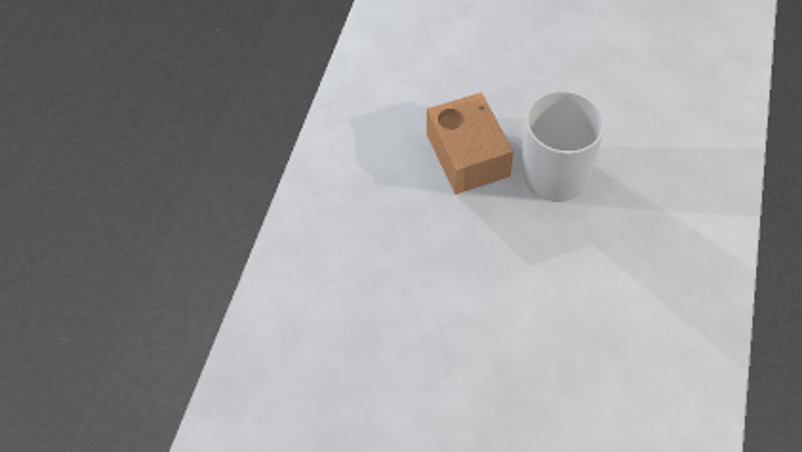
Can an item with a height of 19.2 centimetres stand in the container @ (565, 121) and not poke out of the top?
no
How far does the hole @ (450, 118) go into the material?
1.1 centimetres
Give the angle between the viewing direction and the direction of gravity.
31°
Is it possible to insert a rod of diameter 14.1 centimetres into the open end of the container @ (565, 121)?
no
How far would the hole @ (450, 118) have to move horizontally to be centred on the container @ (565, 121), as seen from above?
12.2 centimetres
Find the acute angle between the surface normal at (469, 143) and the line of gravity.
0°
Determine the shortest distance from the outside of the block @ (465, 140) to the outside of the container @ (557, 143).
1.0 centimetres
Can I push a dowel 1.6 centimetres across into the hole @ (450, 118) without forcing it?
yes
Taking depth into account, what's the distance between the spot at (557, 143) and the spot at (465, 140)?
11.2 centimetres
